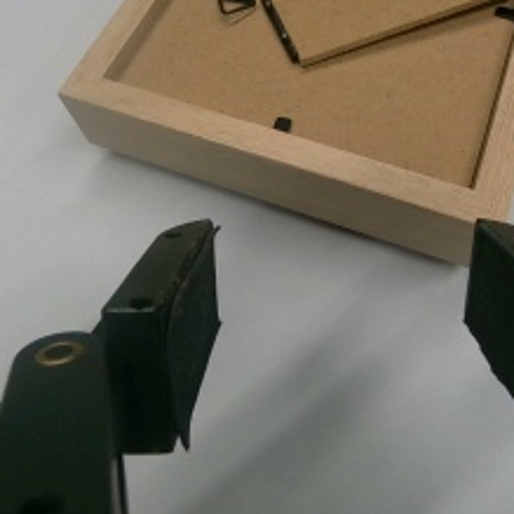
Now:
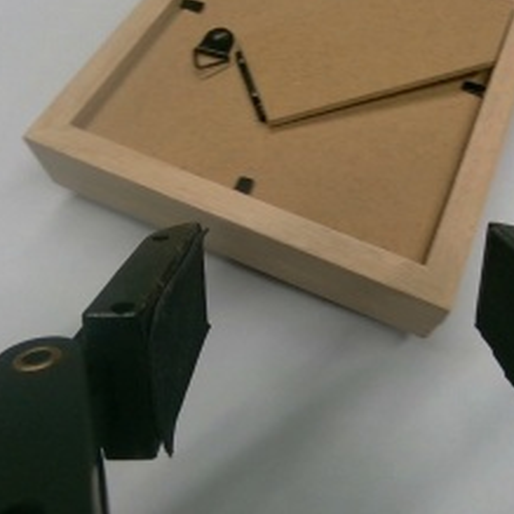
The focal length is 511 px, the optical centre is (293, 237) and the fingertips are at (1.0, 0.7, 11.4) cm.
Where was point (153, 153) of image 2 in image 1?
[189, 99]
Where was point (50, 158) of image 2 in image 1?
[85, 114]
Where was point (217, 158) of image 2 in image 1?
[252, 101]
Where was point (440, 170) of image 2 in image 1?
[479, 97]
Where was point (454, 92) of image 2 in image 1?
[487, 19]
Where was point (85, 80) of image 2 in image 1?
[114, 33]
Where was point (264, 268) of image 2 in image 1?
[302, 209]
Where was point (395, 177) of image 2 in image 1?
[434, 107]
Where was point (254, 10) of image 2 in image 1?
out of view
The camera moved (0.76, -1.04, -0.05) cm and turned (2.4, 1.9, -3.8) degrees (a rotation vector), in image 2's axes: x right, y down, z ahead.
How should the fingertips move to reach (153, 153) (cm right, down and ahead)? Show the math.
Match in image 1: (189, 99)
Lens distortion: small
Without the rotation = (189, 99) rotated by (-2.4, -1.9, 3.8) degrees = (181, 114)
Shift in y = 114 - 153 = -39 px
Pixels from centre = 114 - 237 = -123 px
Depth = (focal length * move down - pixels from centre * move ahead) / shift = (511 * (-1.04) - (-123) * (-0.05)) / (-39) = (-531.44 - 6.15) / (-39) = -537.59 / (-39) = 13.8 cm
Right of the camera = (x - centre x) * depth / focal length = (153 - 293) * 13.8 / 511 = -3.8 cm
Down from the camera = (y - centre y) * depth / focal length = (153 - 237) * 13.8 / 511 = -2.3 cm
From the fingertips = (right, down, depth) - fingertips = (-3.8, -2.3, 13.8) - (1.0, 0.7, 11.4) = (-4.8, -3.0, 2.4) cm
Is that point where the fingertips would close? no
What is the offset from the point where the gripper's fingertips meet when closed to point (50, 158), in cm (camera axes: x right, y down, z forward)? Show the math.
Match in image 1: (85, 114)
Lens distortion: small
Without the rotation = (85, 114) rotated by (-2.4, -1.9, 3.8) degrees = (75, 121)
Shift in y = 121 - 158 = -37 px
Pixels from centre = 121 - 237 = -116 px
Depth = (focal length * move down - pixels from centre * move ahead) / shift = (511 * (-1.04) - (-116) * (-0.05)) / (-37) = (-531.44 - 5.8) / (-37) = -537.24 / (-37) = 14.5 cm
Right of the camera = (x - centre x) * depth / focal length = (50 - 293) * 14.5 / 511 = -6.9 cm
Down from the camera = (y - centre y) * depth / focal length = (158 - 237) * 14.5 / 511 = -2.2 cm
From the fingertips = (right, down, depth) - fingertips = (-6.9, -2.2, 14.5) - (1.0, 0.7, 11.4) = (-7.9, -2.9, 3.1) cm
Is that point where the fingertips would close? no
